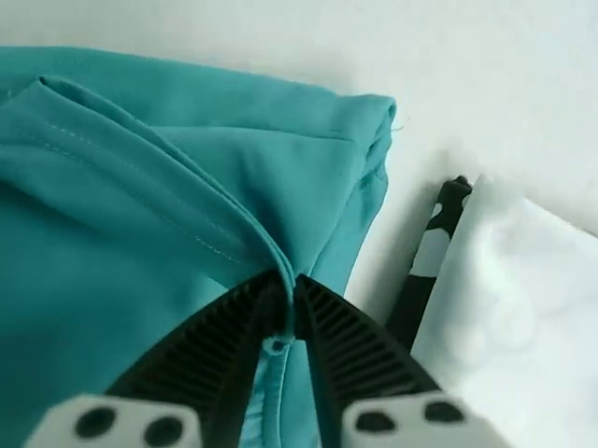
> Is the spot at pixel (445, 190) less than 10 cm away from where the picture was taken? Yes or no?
No
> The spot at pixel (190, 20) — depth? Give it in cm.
Roughly 17.0 cm from the viewpoint.
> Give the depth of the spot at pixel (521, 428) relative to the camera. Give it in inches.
The depth is 6.6 in.
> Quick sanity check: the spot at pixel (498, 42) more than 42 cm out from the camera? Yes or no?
No
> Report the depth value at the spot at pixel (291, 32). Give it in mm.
Its depth is about 176 mm.
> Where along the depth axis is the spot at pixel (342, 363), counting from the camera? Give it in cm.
Maybe 9.2 cm.
